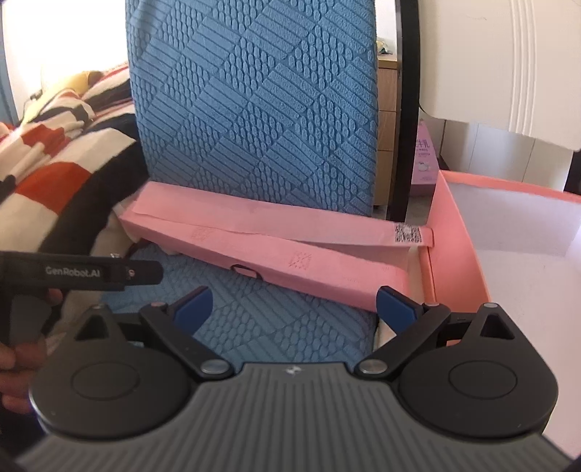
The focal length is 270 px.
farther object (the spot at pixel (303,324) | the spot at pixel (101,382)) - The spot at pixel (303,324).
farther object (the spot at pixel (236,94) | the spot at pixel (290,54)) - The spot at pixel (236,94).
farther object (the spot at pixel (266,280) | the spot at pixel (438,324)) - The spot at pixel (266,280).
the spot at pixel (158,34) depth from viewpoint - 26.1 centimetres.
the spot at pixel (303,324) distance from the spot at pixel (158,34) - 40.0 centimetres.
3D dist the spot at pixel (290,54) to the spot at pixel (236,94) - 8.4 centimetres.
